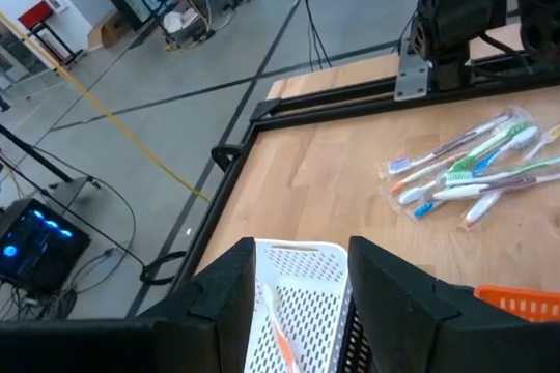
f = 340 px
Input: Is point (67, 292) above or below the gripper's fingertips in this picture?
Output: below
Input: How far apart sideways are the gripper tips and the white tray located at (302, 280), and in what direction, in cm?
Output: right by 3.3 cm
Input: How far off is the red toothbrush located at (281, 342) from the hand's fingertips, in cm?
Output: 31.7 cm
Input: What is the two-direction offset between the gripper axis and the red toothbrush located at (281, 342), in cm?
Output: right by 0.4 cm, then down by 24.1 cm
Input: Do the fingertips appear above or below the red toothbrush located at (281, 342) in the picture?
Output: above
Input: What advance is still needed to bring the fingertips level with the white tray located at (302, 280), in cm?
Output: 27.3 cm
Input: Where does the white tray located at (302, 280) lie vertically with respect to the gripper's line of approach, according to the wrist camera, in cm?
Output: down by 20.4 cm
